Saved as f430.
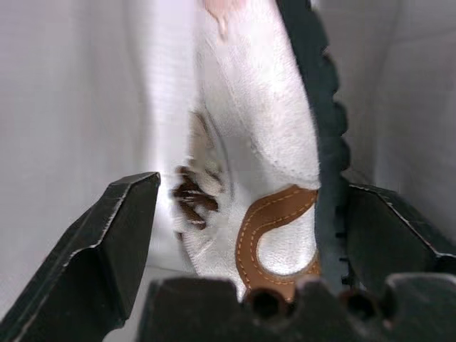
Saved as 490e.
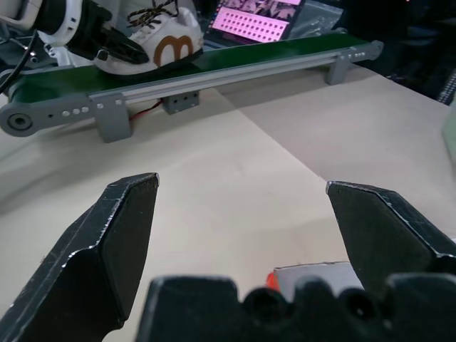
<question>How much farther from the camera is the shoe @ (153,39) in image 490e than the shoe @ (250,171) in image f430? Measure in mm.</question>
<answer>289</answer>
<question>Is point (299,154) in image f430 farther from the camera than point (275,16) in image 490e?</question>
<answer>nope</answer>
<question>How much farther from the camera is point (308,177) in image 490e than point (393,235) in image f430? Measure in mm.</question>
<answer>276</answer>
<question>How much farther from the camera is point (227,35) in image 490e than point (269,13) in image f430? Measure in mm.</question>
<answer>829</answer>
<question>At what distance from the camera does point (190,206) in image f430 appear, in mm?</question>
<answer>109</answer>
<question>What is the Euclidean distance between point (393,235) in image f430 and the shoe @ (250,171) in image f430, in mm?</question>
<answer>42</answer>
